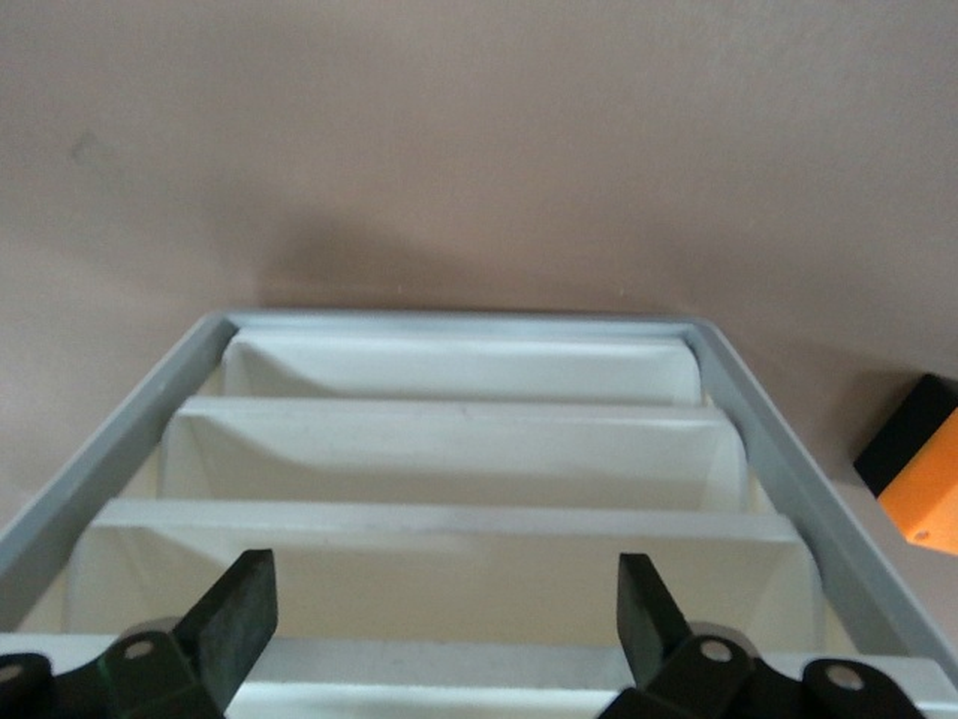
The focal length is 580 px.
**Alignment to the drawer at pixel (451, 667), two components please: lateral and vertical. Roughly is fine. Don't use digits.**
Two millimetres to the right / twelve millimetres down

